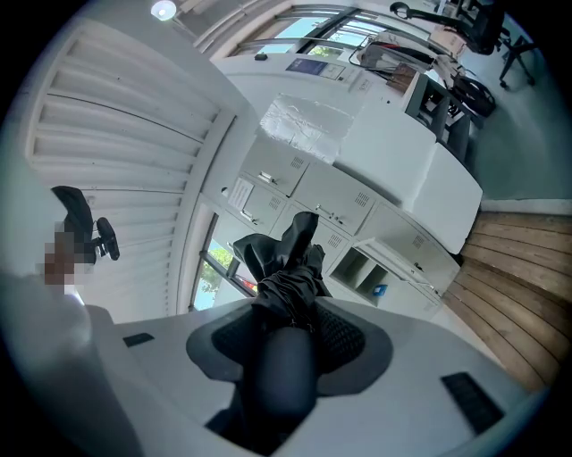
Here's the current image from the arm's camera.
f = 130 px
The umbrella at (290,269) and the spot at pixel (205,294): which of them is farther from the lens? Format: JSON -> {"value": "spot at pixel (205,294)"}
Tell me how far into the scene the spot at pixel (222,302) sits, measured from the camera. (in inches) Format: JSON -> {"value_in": 89.8}
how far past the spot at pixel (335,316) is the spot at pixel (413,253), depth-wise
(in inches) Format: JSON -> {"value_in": 25.1}
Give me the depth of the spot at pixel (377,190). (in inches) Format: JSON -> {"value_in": 30.0}
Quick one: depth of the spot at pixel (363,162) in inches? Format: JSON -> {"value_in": 28.3}
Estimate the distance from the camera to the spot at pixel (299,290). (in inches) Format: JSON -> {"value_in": 4.1}
